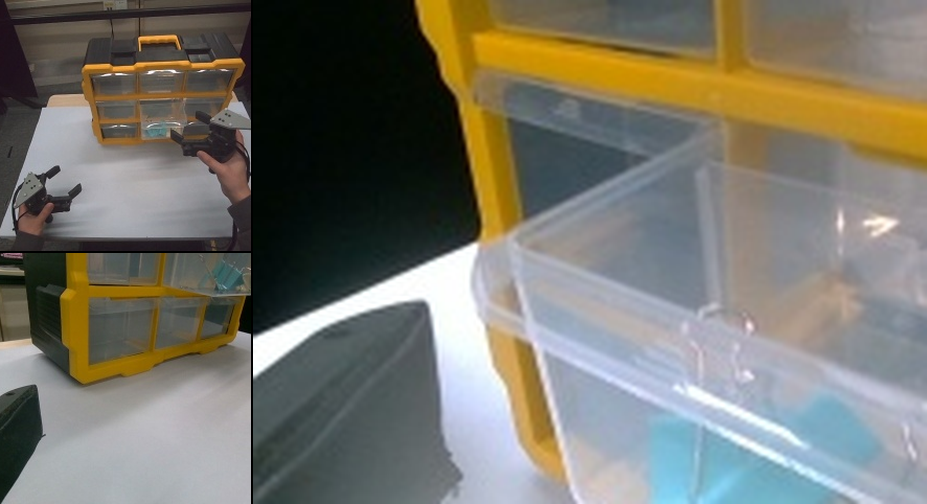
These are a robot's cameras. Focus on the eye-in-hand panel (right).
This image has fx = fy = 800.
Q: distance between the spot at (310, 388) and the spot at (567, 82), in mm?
212 millimeters
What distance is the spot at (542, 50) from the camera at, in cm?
28.5 centimeters
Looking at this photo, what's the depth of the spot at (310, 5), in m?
1.296 meters
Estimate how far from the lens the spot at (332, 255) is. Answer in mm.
1420 millimeters
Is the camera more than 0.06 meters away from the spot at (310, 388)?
yep
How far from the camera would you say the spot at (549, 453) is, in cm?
38.3 centimeters
